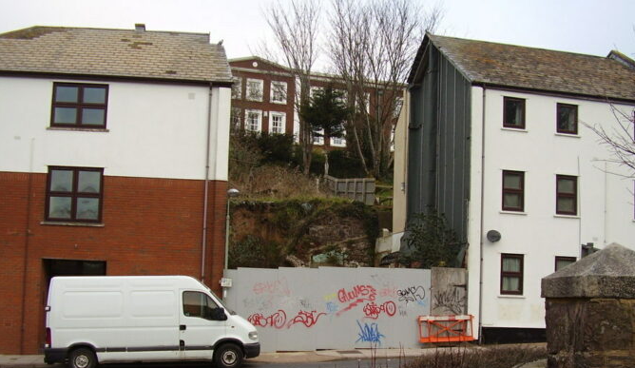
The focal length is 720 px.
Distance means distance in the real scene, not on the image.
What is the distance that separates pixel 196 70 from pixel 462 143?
925 centimetres

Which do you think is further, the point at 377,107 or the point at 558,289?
the point at 377,107

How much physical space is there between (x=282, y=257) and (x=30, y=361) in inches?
482

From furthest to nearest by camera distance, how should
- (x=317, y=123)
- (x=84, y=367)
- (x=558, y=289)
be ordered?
(x=317, y=123) → (x=84, y=367) → (x=558, y=289)

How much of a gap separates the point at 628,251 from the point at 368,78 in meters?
39.9

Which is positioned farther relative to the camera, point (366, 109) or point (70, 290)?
point (366, 109)

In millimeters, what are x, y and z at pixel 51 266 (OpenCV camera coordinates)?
(-7988, 2488, 21771)

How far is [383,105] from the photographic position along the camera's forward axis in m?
43.5

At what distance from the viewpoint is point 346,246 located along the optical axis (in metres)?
30.4

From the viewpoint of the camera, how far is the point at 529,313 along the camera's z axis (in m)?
23.1

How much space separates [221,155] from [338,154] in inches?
932

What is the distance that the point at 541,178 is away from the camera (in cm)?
2417

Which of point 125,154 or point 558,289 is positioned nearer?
point 558,289

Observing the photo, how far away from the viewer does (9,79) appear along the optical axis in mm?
21686

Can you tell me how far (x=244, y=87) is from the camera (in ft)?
159

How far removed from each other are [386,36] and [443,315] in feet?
83.2

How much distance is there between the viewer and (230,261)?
28.2m

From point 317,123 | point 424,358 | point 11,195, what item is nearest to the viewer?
point 424,358

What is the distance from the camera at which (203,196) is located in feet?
70.4

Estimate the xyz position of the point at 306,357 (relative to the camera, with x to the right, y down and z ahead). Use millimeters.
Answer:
(-304, 4831, 20048)

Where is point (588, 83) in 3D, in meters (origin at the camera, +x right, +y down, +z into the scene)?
(9.69, -3.60, 25.48)

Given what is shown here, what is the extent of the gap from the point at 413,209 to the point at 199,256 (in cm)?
1203

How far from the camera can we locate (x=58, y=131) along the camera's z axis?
21.5 m
